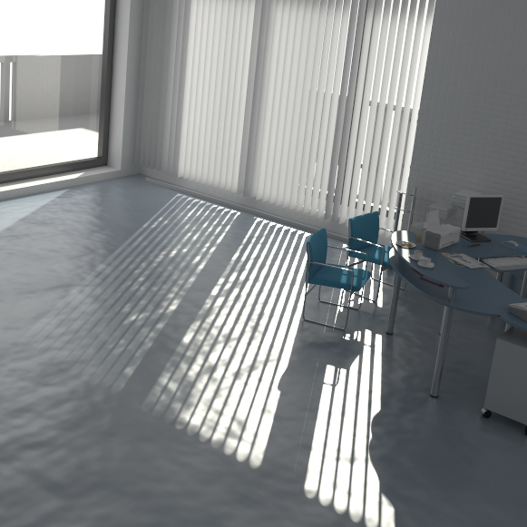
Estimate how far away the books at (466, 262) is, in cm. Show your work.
Opposite edges: (442, 254), (485, 267)
Actual size ~ 37.4 cm
Size in pixels = sqrt((485 - 442)**2 + (267 - 254)**2) = 45 px
Focal length ~ 800 px
Depth = focal length * actual size / size in pixels = 800 * 37.4 / 45 = 664.9 cm
